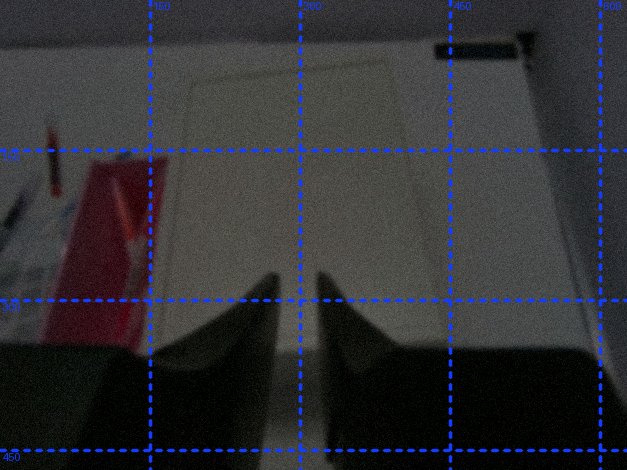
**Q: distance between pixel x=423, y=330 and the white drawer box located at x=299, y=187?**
about 0.119 m

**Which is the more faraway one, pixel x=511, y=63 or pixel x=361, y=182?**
pixel x=511, y=63

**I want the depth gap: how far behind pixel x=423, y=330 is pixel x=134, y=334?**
about 0.074 m

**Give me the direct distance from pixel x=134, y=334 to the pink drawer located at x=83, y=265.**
about 0.060 m

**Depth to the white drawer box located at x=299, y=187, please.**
about 0.254 m

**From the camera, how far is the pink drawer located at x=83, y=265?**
about 0.265 m

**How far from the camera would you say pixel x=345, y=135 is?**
about 0.271 m

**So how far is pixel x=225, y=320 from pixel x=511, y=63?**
about 0.566 m

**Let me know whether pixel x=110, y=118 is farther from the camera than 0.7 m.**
no

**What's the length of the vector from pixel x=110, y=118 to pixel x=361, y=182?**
about 0.431 m

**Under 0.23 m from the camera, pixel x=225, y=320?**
yes

